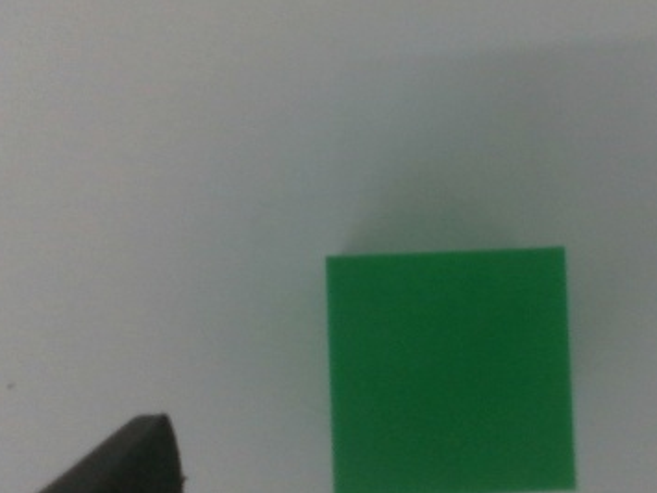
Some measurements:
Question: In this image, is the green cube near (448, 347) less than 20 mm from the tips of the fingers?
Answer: No.

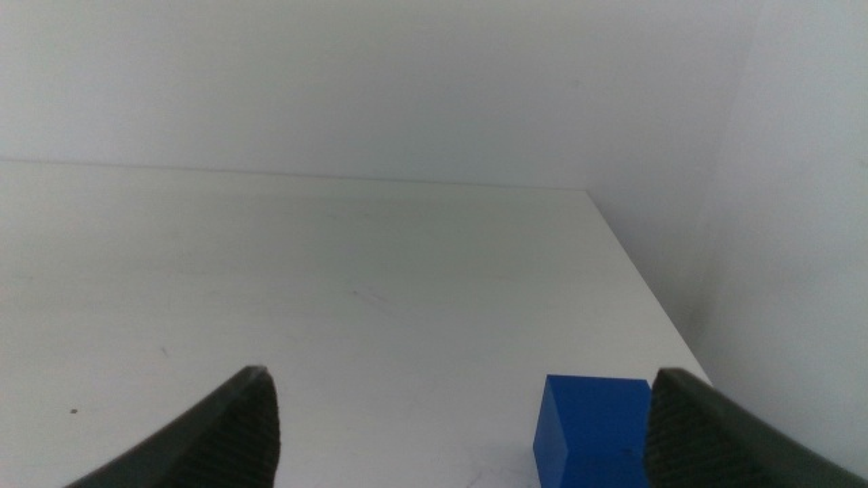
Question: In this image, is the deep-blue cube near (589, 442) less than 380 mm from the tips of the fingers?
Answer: Yes.

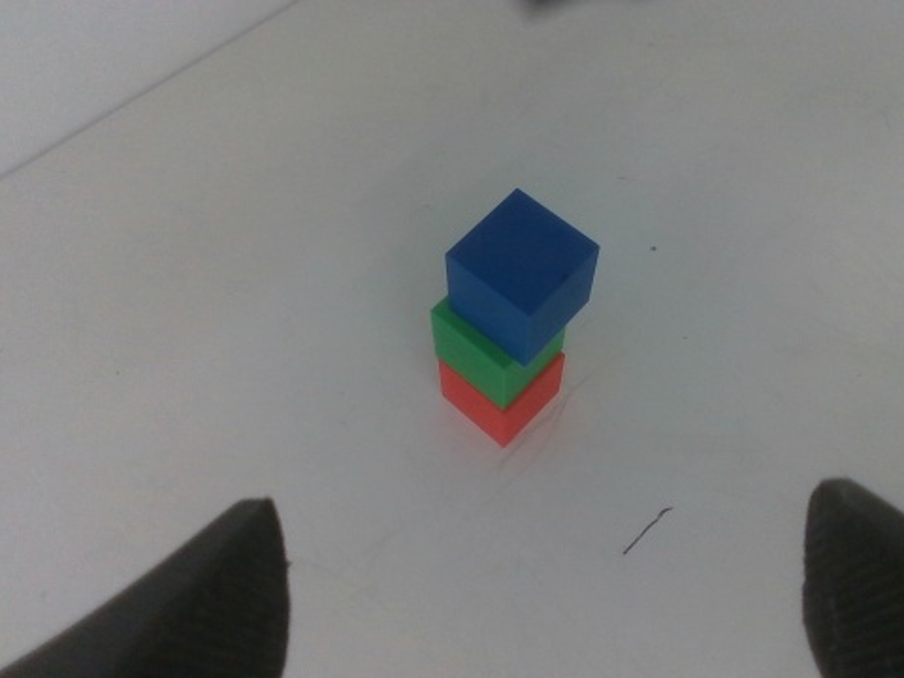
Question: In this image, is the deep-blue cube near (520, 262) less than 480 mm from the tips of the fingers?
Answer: Yes.

